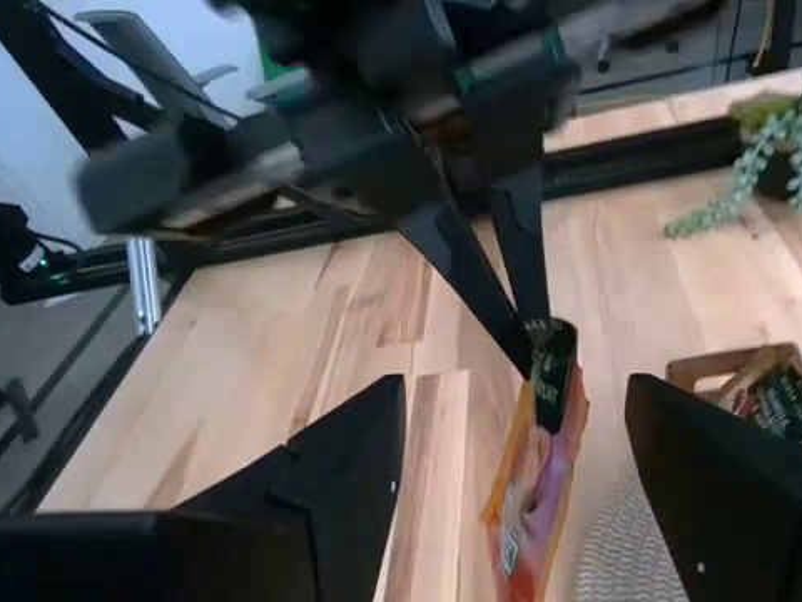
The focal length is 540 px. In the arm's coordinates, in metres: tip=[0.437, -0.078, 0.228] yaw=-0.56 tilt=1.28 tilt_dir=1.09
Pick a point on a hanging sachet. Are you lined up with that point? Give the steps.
Hanging sachet: pixel (535, 477)
Going straight down, the gripper lands at: (541, 445)
Offset right in the picture ≈ -0.003 m
Offset up in the picture ≈ -0.003 m
Picture right, in the arm's axes = (cos(yaw), sin(yaw)) = (cos(-0.56), sin(-0.56)) = (0.847, -0.531)
Picture up, in the arm's axes = (-sin(yaw), cos(yaw)) = (0.531, 0.847)
Move = offset right · picture right + offset up · picture up = -0.003 · (0.847, -0.531) + (-0.003) · (0.531, 0.847) = (-0.004, -0.001) m
New position = tip + move = (0.437, -0.078) + (-0.004, -0.001) = (0.433, -0.079) m
Distance to move = √((-0.004)² + (-0.001)²) = 0.004 m
Lined up (within 0.02 m)? 0.004 < 0.02, so yes
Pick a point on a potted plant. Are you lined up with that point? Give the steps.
Potted plant: pixel (799, 116)
Going straight down, the gripper lands at: (541, 445)
Offset right in the picture ≈ 0.225 m
Offset up in the picture ≈ 0.356 m
Picture right, in the arm's axes = (cos(yaw), sin(yaw)) = (cos(-0.56), sin(-0.56)) = (0.847, -0.531)
Picture up, in the arm's axes = (-sin(yaw), cos(yaw)) = (0.531, 0.847)
Move = offset right · picture right + offset up · picture up = 0.225 · (0.847, -0.531) + 0.356 · (0.531, 0.847) = (0.380, 0.182) m
New position = tip + move = (0.437, -0.078) + (0.380, 0.182) = (0.817, 0.104) m
Distance to move = √(0.380² + 0.182²) = 0.421 m
Lined up (within 0.02 m)? 0.421 ≥ 0.02, so no
